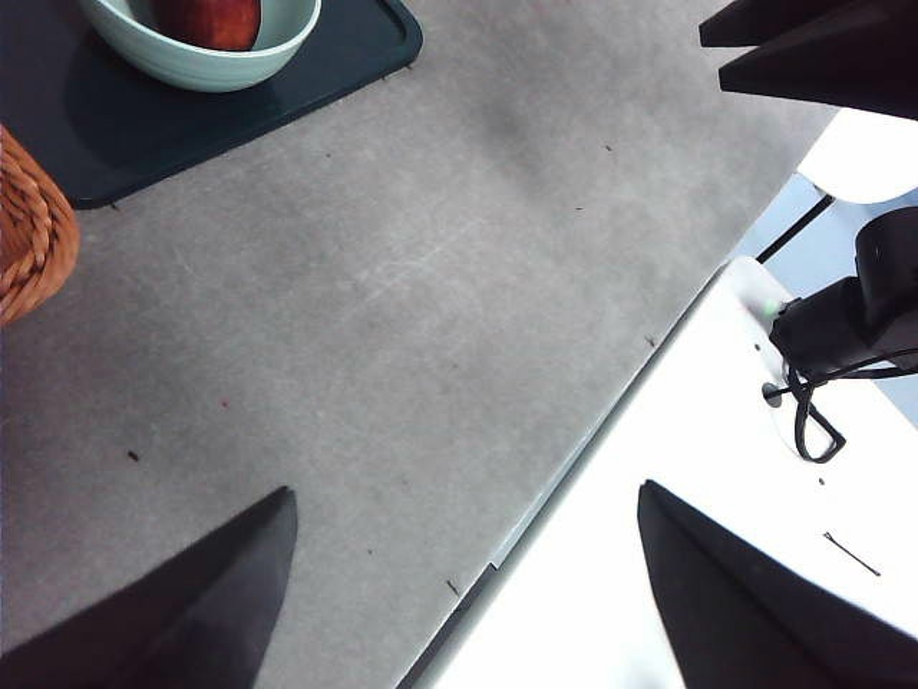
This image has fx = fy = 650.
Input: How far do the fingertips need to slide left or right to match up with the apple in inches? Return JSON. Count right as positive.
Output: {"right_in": -4.9}
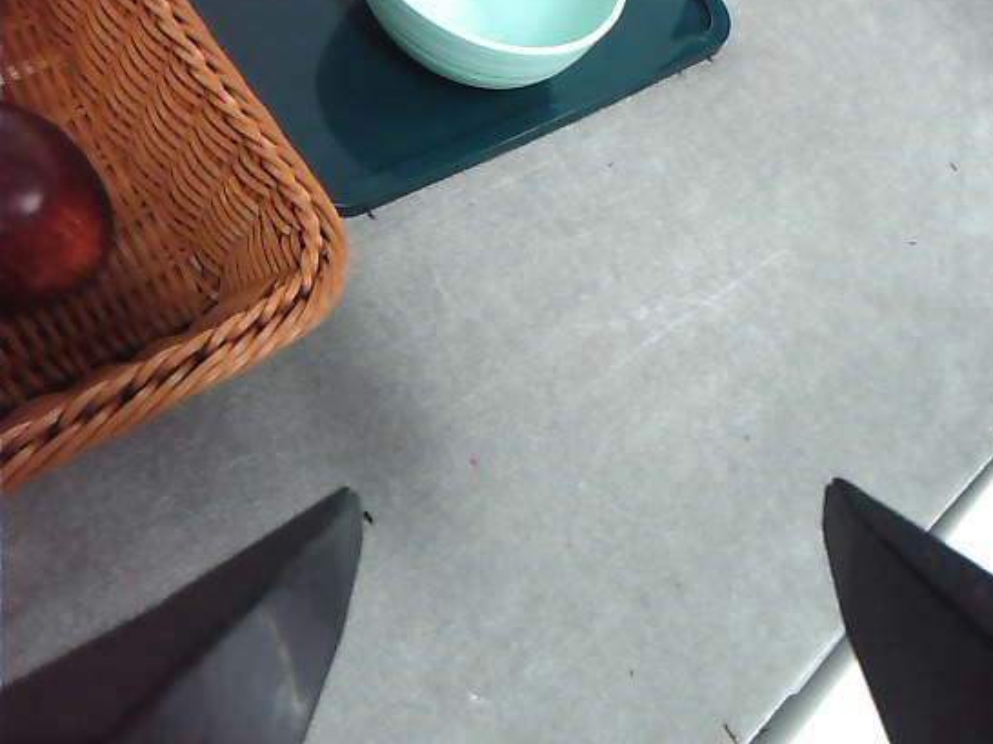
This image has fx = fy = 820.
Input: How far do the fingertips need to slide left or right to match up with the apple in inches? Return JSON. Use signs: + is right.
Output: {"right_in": -6.1}
